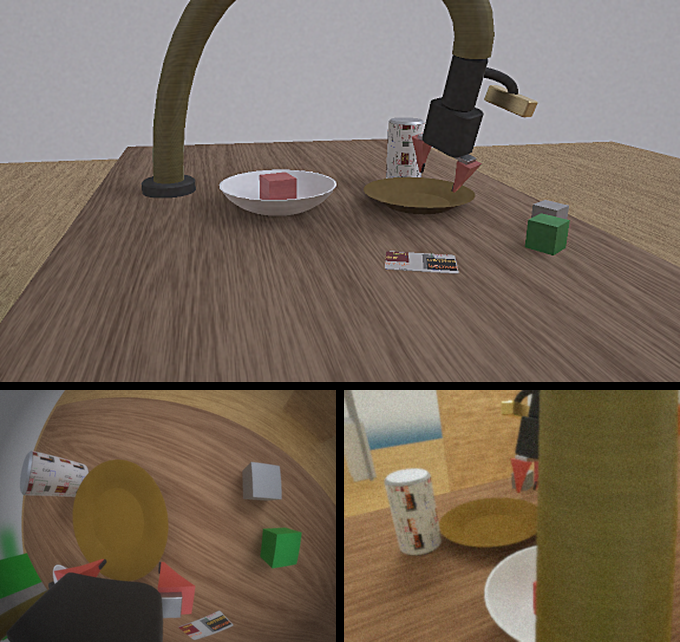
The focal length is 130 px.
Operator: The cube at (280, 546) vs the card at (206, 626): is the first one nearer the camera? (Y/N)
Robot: Y
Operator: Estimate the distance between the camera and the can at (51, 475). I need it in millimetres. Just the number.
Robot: 129
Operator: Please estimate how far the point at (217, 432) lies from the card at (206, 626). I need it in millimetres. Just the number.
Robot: 305
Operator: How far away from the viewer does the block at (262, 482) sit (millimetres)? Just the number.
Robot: 106
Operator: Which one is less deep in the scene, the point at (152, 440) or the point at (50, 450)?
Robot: point at (152, 440)
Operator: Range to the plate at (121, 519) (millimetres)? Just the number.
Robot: 188
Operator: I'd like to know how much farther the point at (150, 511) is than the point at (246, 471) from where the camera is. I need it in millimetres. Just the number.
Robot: 44
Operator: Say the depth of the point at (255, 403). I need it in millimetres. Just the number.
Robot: 752
